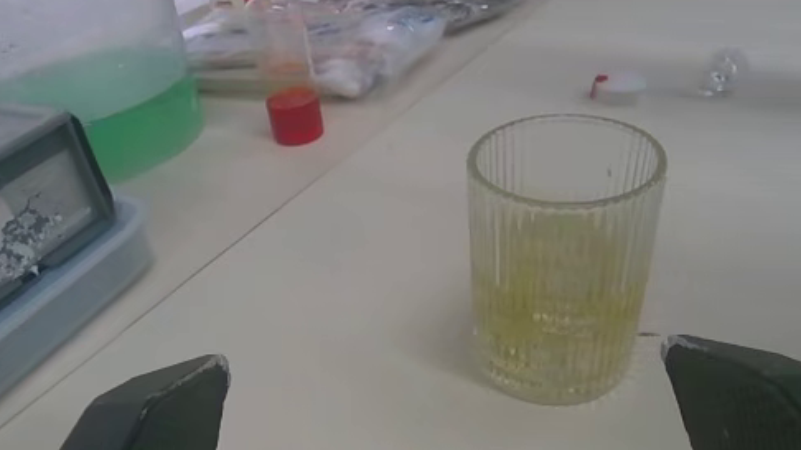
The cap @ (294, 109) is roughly 3.5 centimeters across.
